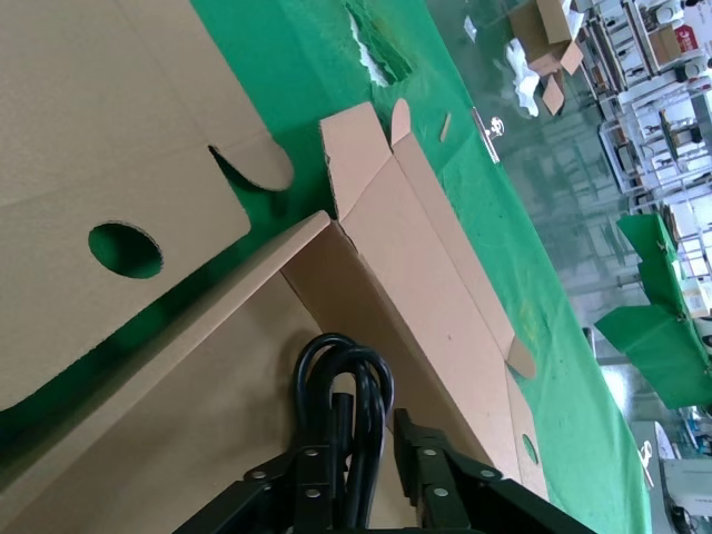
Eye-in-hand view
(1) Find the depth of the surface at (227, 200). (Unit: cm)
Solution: approximately 20.4 cm
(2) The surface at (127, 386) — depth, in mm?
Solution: approximately 126 mm
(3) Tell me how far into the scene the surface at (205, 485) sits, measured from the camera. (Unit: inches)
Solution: approximately 7.2 in
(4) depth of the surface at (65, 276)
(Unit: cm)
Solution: approximately 12.7 cm
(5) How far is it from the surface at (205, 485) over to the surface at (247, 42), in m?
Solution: approximately 0.252 m
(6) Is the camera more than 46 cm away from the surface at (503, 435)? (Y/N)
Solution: N
